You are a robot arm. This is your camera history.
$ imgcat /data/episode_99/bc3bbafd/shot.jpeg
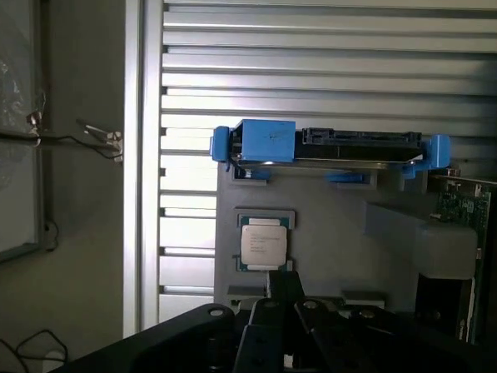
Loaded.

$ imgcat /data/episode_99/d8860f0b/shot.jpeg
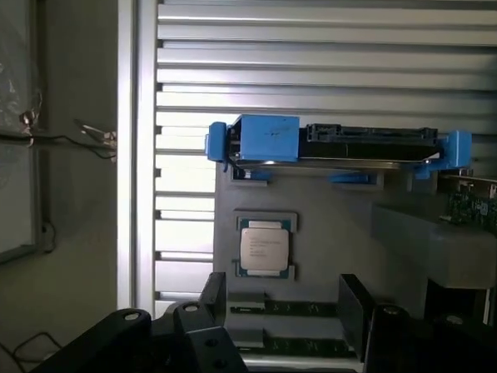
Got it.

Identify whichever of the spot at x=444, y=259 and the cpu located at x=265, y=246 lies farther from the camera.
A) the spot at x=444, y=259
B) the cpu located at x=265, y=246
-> B
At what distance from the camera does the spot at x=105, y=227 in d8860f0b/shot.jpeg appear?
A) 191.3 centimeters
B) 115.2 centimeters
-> B
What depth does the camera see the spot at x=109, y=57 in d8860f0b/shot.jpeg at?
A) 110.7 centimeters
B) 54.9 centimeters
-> A
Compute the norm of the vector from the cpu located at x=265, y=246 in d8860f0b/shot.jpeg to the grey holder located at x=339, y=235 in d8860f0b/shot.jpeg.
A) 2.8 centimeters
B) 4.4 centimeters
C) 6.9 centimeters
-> C
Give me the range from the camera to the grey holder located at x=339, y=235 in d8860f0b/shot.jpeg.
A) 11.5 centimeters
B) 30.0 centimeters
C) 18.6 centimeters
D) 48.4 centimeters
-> B
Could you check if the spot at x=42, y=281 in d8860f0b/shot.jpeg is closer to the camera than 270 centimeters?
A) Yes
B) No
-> A
